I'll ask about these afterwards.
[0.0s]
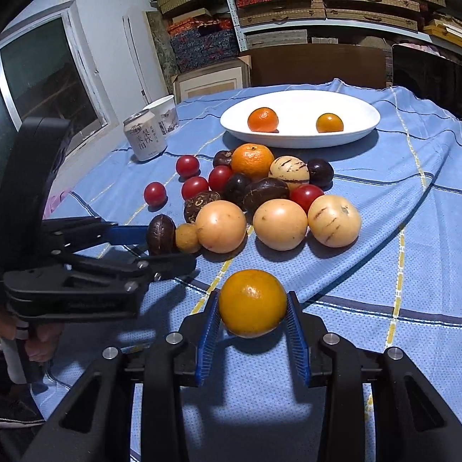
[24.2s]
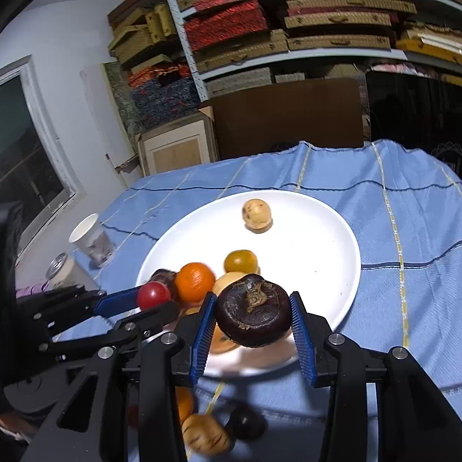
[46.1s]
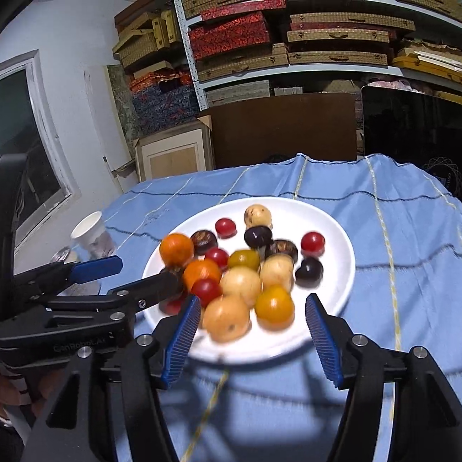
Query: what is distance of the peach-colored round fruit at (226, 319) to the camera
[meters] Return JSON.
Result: {"answer_m": 0.181}
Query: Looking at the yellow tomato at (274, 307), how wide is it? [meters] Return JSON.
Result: {"answer_m": 0.036}
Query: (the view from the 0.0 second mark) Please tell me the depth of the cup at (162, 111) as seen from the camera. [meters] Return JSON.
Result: {"answer_m": 0.363}
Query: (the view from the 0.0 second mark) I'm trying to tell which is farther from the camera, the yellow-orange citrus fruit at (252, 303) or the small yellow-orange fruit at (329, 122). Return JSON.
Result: {"answer": "small yellow-orange fruit"}
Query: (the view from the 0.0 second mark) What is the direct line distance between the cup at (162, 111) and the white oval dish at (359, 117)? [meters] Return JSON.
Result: {"answer_m": 0.377}
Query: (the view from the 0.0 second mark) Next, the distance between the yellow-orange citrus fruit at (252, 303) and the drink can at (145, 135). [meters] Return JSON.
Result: {"answer_m": 0.357}
